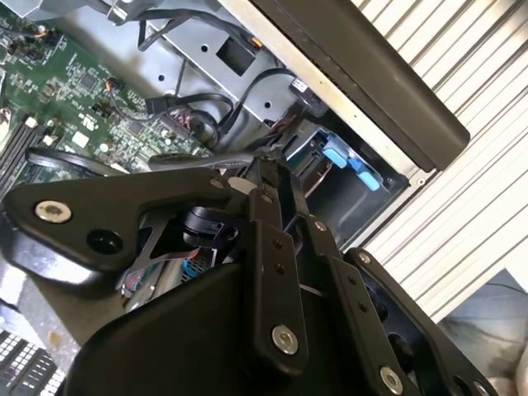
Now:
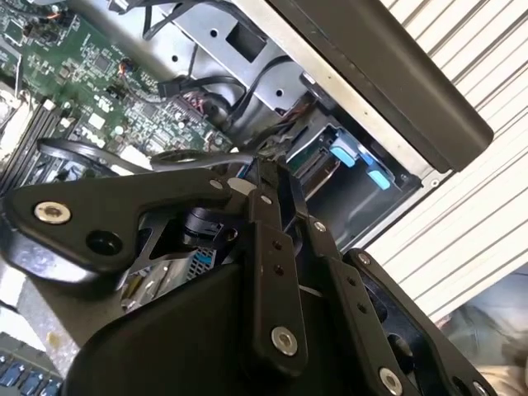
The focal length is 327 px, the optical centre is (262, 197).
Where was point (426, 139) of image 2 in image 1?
[411, 139]
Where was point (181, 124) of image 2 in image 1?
[167, 141]
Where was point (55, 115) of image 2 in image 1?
[37, 133]
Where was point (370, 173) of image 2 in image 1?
[360, 175]
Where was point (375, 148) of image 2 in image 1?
[364, 150]
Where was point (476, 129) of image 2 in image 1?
[455, 130]
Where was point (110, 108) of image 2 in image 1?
[95, 126]
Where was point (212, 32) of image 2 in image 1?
[203, 47]
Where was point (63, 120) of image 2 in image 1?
[45, 137]
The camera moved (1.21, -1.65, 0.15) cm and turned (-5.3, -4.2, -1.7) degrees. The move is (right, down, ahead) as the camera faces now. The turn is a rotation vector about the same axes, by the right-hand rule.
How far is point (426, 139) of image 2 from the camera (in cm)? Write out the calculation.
Match in image 1: (411, 139)
Lens distortion: small
With the camera's turn undone = (411, 139) rotated by (5.3, 4.2, 1.7) degrees = (447, 109)
Disparity in y = 109 - 139 = -30 px
Pixels from centre = 109 - 197 = -88 px
Depth = (focal length · move down - pixels from centre · move ahead) / disparity = (327 · (-1.65) - (-88) · 0.15) / (-30) = (-539.55 - (-13.2)) / (-30) = -526.35 / (-30) = 17.5 cm
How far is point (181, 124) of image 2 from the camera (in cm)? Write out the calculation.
Match in image 1: (167, 141)
Lens distortion: small
With the camera's turn undone = (167, 141) rotated by (5.3, 4.2, 1.7) degrees = (193, 108)
Disparity in y = 108 - 124 = -16 px
Pixels from centre = 108 - 197 = -89 px
Depth = (focal length · move down - pixels from centre · move ahead) / disparity = (327 · (-1.65) - (-89) · 0.15) / (-16) = (-539.55 - (-13.35)) / (-16) = -526.2 / (-16) = 32.9 cm
